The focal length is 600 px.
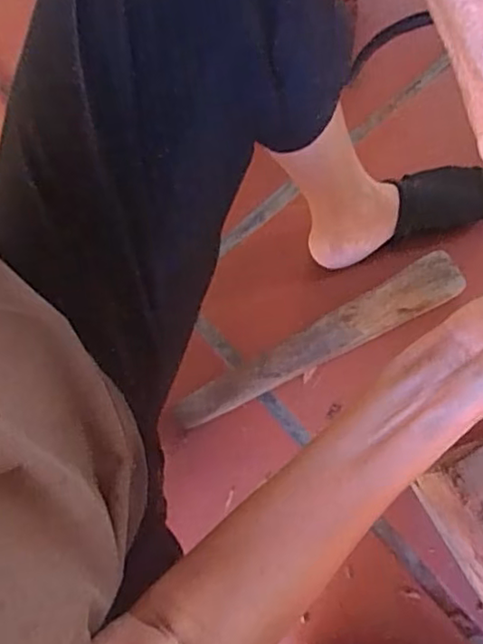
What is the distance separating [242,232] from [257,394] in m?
0.199

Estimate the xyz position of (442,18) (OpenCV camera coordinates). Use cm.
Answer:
(7.7, -11.4, 22.4)

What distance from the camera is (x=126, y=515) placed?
13.76 inches

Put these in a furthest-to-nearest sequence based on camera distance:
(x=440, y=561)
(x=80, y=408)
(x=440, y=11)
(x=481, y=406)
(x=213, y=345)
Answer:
(x=213, y=345) → (x=440, y=561) → (x=80, y=408) → (x=481, y=406) → (x=440, y=11)

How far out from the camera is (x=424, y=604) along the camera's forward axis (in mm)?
586

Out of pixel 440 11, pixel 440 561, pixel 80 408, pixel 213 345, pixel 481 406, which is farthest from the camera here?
pixel 213 345

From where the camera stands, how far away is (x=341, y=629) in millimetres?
592

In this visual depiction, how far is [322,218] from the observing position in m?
0.620

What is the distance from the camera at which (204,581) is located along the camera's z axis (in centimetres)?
32.3

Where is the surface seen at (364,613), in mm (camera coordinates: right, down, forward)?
(127, 297, 591)

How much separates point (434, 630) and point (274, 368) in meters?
0.312

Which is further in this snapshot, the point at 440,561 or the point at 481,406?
the point at 440,561

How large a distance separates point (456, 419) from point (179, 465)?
40.8cm

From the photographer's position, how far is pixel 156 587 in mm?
349

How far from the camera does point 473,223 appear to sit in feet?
2.148

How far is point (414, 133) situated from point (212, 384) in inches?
15.18

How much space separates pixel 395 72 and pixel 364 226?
9.35 inches

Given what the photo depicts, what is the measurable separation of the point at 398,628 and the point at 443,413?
39.1 cm

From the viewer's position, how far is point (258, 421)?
65.6 cm

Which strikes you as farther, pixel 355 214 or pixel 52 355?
pixel 355 214

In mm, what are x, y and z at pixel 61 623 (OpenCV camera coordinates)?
(-80, 138, 282)

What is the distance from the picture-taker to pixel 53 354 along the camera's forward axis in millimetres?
319

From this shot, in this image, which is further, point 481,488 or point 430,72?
point 430,72
